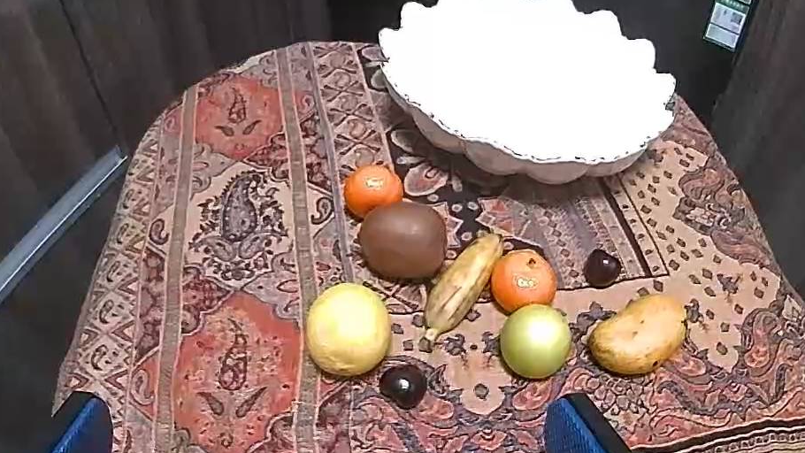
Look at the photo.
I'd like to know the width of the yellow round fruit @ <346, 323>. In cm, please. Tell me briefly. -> The physical width of the yellow round fruit @ <346, 323> comes out to 5.3 centimetres.
